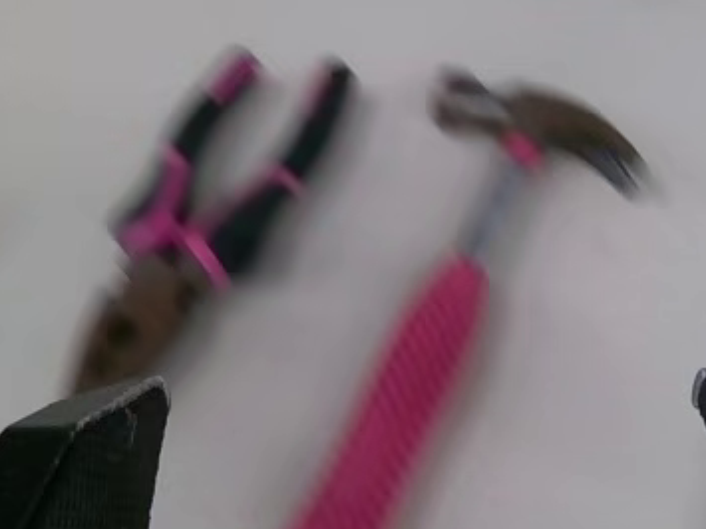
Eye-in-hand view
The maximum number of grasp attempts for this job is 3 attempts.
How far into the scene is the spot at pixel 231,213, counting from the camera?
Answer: 23.7 cm
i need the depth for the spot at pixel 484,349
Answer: 20.1 cm
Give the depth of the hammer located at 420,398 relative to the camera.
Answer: 19.0 cm
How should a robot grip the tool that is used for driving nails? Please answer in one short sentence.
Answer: It should grip the handle firmly, allowing for the heavier head at the other end.
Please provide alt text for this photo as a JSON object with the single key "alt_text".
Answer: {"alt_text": "A blurry view of two hand tools with pink details lying on a pale surface, with dark gripper parts at the edges."}
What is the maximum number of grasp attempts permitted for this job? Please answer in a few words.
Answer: 3 attempts
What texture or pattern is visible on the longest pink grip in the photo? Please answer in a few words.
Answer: Diagonal ridges
